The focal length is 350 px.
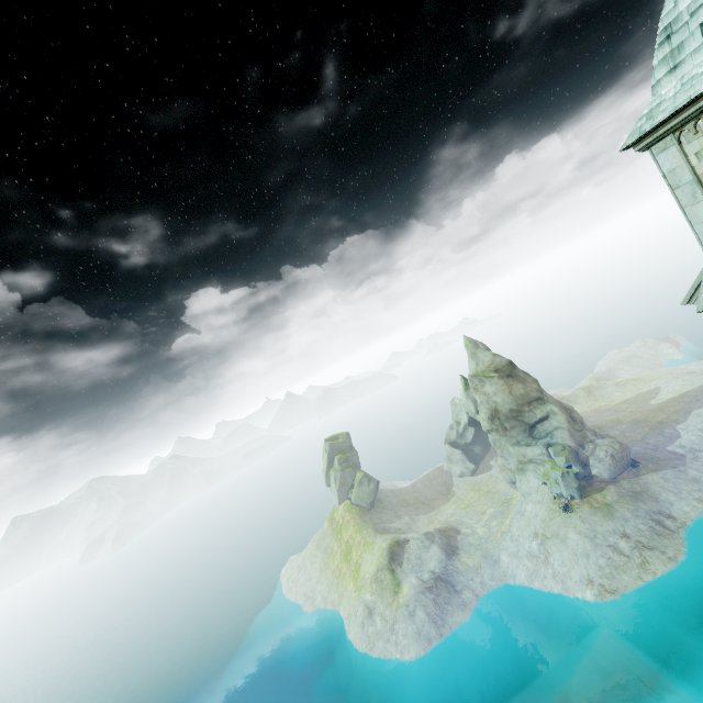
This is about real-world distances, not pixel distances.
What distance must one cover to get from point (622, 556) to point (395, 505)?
42.6 m

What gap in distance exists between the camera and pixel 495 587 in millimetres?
52812

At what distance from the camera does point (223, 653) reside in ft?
259

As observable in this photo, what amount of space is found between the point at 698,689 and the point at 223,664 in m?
81.7

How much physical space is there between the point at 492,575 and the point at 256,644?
51.8 m

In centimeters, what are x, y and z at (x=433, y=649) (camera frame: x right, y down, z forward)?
(1124, 4096, 4828)

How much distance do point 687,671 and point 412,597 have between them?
3066cm

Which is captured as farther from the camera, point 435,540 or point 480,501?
point 480,501

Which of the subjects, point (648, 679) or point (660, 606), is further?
point (660, 606)

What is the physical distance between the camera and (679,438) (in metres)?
60.6

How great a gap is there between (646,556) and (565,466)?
14191 millimetres

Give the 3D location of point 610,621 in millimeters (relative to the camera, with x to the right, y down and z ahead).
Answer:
(30541, 31838, 41500)

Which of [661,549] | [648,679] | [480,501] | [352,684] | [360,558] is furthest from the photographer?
[480,501]

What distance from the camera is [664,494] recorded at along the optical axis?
51031 mm

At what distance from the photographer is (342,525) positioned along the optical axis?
249ft

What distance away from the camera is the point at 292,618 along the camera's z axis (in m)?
71.8

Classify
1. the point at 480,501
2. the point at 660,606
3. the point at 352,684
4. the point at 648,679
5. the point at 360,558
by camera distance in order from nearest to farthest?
the point at 648,679 < the point at 660,606 < the point at 352,684 < the point at 360,558 < the point at 480,501

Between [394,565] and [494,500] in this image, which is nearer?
[394,565]

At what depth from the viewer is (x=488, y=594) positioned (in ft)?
172

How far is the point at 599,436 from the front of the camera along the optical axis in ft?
199

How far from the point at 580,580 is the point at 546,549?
17.0 ft

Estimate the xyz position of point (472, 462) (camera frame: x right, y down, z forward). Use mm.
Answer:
(27129, 24919, 78562)

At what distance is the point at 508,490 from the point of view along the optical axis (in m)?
70.2
